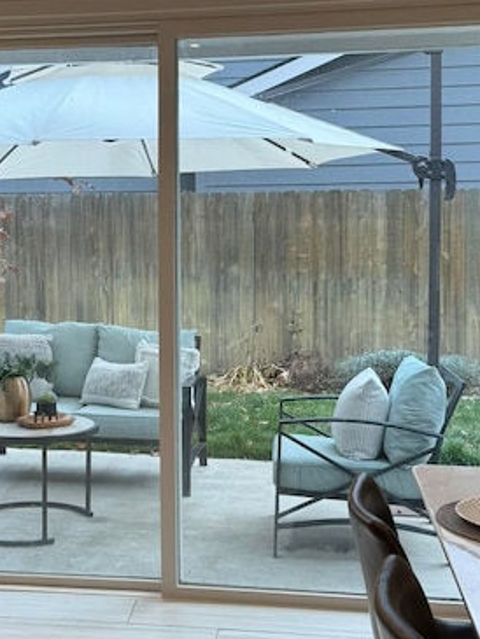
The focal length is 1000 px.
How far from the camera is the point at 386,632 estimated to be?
145 cm

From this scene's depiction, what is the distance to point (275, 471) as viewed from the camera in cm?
366

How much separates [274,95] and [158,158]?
0.46 metres

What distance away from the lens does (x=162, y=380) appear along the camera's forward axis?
363 centimetres

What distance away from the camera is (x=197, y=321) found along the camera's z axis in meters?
3.63

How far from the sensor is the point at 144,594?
370cm

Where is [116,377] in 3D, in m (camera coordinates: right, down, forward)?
(-0.46, 0.21, 3.70)

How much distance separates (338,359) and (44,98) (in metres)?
1.42

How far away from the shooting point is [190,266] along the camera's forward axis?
360 centimetres

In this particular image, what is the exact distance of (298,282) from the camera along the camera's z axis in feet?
11.8

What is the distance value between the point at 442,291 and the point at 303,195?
1.89ft

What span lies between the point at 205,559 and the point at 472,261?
4.66 feet

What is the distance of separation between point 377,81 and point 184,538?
5.79 ft

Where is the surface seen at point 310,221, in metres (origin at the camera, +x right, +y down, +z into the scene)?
(0.24, -0.35, 3.56)

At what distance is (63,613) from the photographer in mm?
3468

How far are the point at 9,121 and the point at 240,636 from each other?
1975 mm

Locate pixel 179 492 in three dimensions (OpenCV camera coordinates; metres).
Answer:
(-0.22, 0.63, 3.66)

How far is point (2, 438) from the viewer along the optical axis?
3.69 metres
